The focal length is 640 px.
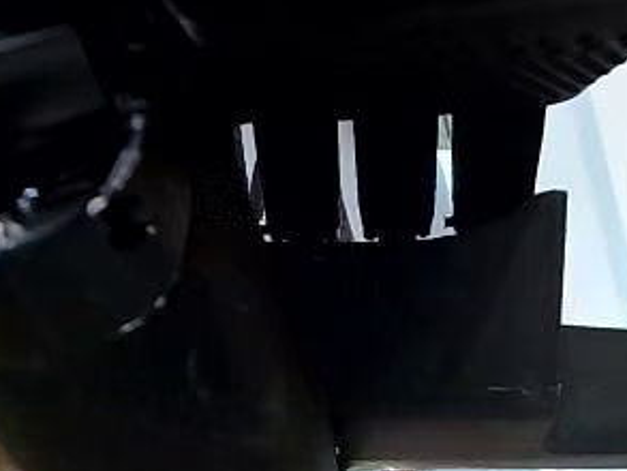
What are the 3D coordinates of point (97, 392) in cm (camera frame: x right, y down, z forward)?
(-1.9, 1.3, 5.5)

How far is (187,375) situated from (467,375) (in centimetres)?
3.4

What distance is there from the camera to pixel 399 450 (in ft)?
0.252

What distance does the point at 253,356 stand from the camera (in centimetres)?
6.1

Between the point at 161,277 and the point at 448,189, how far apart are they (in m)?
0.046

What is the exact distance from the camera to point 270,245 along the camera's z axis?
0.078 m

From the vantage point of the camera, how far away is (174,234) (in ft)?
0.180

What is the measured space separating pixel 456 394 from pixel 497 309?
0.037 ft

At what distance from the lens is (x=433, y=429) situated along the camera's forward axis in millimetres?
74

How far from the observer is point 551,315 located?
0.252ft

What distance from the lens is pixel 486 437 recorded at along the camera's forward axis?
7.5 centimetres

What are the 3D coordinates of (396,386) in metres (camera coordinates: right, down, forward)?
(0.010, 0.018, 0.074)

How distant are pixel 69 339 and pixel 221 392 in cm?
1.4

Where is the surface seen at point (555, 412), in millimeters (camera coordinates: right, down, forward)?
(29, 21, 75)

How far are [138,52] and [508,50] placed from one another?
3.2 centimetres

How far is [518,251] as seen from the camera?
0.079m

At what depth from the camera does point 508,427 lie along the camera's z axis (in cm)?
7.3
